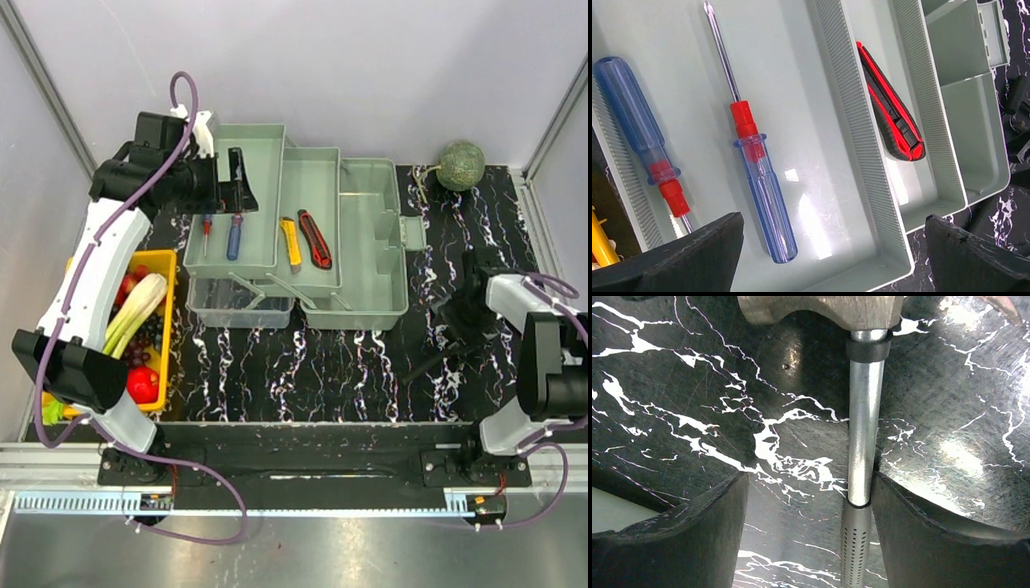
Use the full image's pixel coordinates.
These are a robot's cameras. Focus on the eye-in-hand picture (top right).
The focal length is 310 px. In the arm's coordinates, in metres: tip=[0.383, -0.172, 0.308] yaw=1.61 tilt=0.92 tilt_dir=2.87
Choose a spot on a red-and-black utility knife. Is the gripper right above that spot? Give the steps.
Red-and-black utility knife: pixel (892, 109)
Spot straight below the gripper: (787, 203)
Error right in the picture: about 0.126 m
Error up in the picture: about 0.093 m
Picture right, in the arm's axes = (cos(yaw), sin(yaw)) = (cos(1.61), sin(1.61)) = (-0.039, 0.999)
Picture up, in the arm's axes = (-sin(yaw), cos(yaw)) = (-0.999, -0.039)
Move = error right * picture right + error up * picture up = 0.126 * (-0.039, 0.999) + 0.093 * (-0.999, -0.039) = (-0.098, 0.122) m
Target = tip + move = (0.383, -0.172) + (-0.098, 0.122) = (0.285, -0.050) m
Distance to move = sqrt((-0.098)^2 + 0.122^2) = 0.156 m
Lined up (within 0.02 m)? 0.156 >= 0.02, so no
